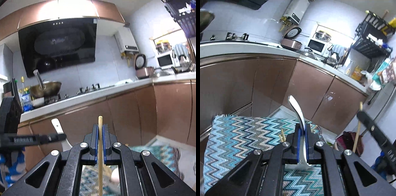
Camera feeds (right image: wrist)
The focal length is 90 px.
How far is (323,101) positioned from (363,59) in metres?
0.998

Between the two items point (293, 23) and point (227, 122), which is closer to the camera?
point (227, 122)

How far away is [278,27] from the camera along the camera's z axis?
1.054 m

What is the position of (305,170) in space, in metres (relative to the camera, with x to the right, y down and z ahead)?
(0.025, 0.292, 0.286)

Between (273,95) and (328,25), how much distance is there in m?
1.493

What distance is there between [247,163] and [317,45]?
5.139ft

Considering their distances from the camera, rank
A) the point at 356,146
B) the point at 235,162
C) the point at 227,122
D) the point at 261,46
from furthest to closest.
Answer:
the point at 356,146, the point at 261,46, the point at 227,122, the point at 235,162

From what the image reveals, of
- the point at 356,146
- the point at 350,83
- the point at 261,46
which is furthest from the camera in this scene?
the point at 350,83

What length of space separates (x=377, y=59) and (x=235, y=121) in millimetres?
1535

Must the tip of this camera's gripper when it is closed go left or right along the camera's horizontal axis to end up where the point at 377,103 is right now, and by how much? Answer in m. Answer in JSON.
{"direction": "right", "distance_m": 0.709}

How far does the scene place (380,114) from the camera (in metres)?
0.535

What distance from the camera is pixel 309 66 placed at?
3.151 ft

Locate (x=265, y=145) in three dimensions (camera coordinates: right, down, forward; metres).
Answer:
(-0.139, 0.198, 0.332)

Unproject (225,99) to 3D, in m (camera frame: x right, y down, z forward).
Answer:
(-0.368, 0.001, 0.362)

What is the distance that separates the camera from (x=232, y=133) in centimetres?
31.0

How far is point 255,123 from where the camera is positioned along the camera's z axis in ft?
1.334

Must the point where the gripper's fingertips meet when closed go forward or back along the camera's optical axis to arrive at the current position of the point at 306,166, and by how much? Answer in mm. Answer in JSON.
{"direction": "forward", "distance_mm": 132}

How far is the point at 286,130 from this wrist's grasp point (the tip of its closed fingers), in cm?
34.5

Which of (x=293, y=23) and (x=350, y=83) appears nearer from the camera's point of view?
(x=350, y=83)

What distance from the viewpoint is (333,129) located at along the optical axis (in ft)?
3.670

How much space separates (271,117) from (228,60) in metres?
0.924

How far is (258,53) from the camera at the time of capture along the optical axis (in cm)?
43.9

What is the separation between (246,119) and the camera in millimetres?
405

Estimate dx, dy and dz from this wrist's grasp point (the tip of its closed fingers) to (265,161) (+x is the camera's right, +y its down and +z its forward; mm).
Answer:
(-35, 13, -68)

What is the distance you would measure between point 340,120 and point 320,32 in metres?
1.359

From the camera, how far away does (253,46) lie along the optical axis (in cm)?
36.4

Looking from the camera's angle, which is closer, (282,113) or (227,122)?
(227,122)
